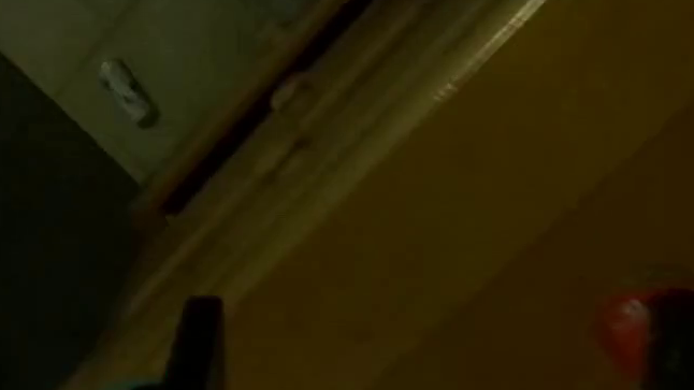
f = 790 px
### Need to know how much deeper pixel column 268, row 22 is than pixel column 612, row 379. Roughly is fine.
Estimated 30 inches.

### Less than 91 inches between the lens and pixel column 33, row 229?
Yes.

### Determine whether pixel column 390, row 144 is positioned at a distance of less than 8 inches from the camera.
No.

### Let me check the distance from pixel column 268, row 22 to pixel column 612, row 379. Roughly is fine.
They're about 34 inches apart.

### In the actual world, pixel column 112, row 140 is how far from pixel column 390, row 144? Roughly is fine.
Roughly 37 inches.

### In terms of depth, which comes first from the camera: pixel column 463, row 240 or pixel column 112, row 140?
Pixel column 463, row 240.

